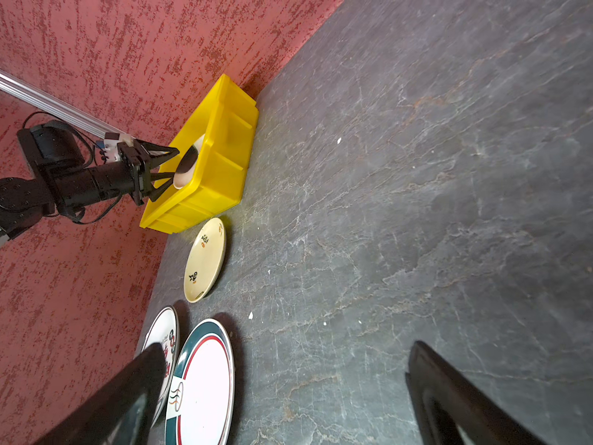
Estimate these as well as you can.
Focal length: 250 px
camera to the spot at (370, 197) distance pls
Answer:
The depth is 25.4 cm.
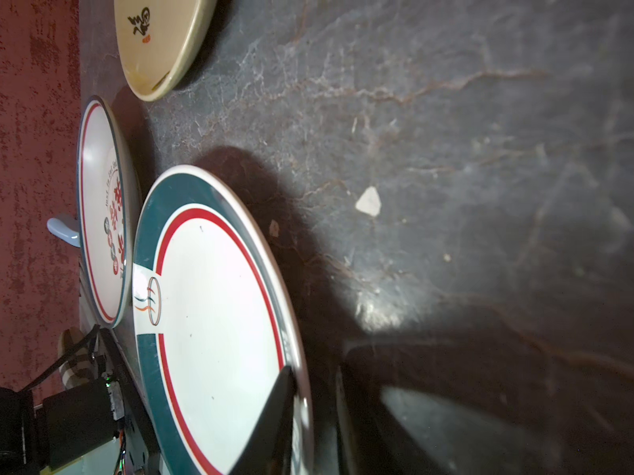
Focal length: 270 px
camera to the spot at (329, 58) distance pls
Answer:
The depth is 9.2 cm.
